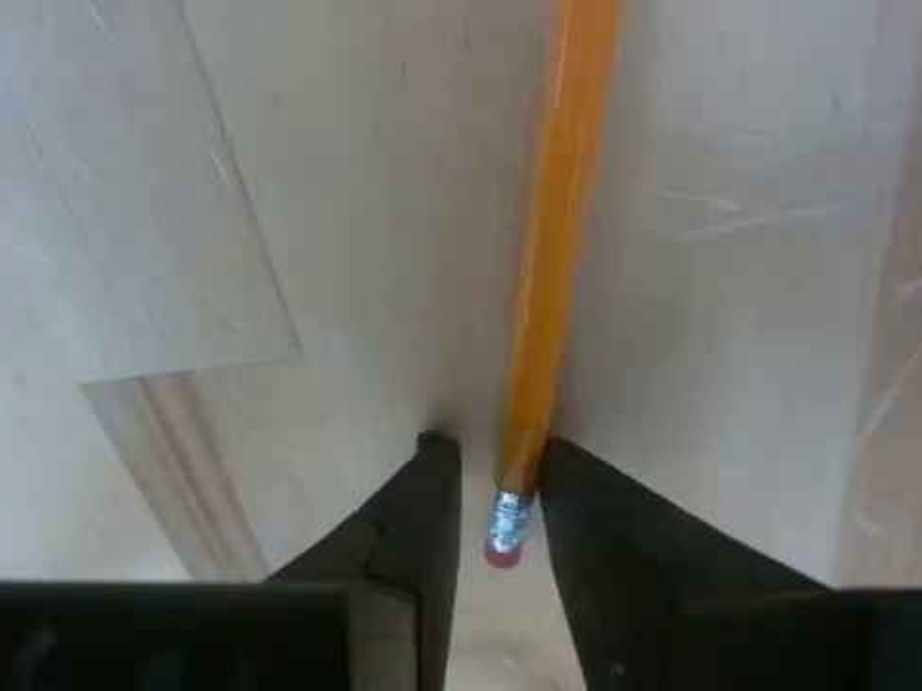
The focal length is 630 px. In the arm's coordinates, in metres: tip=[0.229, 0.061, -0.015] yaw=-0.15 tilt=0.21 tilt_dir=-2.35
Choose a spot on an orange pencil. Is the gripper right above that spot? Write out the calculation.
Orange pencil: pixel (550, 286)
Where the gripper would land: (505, 455)
Offset right in the image: about 0.005 m
Offset up in the image: about 0.032 m
Image right, in the arm's axes = (cos(yaw), sin(yaw)) = (cos(-0.15), sin(-0.15)) = (0.989, -0.149)
Image up, in the arm's axes = (-sin(yaw), cos(yaw)) = (0.149, 0.989)
Move = offset right * image right + offset up * image up = 0.005 * (0.989, -0.149) + 0.032 * (0.149, 0.989) = (0.010, 0.031) m
New position = tip + move = (0.229, 0.061) + (0.010, 0.031) = (0.239, 0.092) m
Distance to move = sqrt(0.010^2 + 0.031^2) = 0.033 m
Lined up (within 0.02 m)? 0.033 >= 0.02, so no
